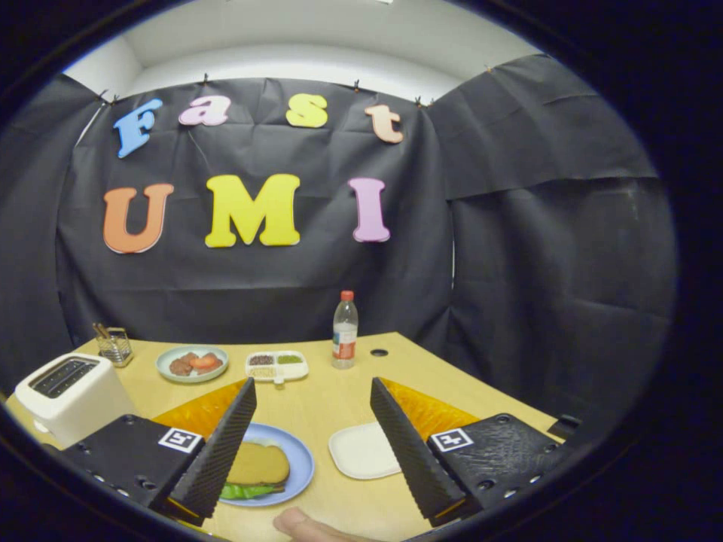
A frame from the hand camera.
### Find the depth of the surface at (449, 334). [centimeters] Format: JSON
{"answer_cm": 110.0}

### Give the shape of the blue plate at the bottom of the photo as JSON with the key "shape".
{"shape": "round"}

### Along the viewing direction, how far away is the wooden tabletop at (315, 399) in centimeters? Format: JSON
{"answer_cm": 44.3}

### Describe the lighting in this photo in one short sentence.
The scene is evenly and brightly lit, apart from the dark border around the lens view.

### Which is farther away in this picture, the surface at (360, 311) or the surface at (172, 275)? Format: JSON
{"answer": "surface at (360, 311)"}

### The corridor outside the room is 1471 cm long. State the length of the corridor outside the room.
1471 cm

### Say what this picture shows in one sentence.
A fisheye view from a gripper shows a table with plates of food, a toaster and a bottle in front of black curtains with colourful letters spelling "Fast UMI".

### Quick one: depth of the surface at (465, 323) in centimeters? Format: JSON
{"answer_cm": 102.5}

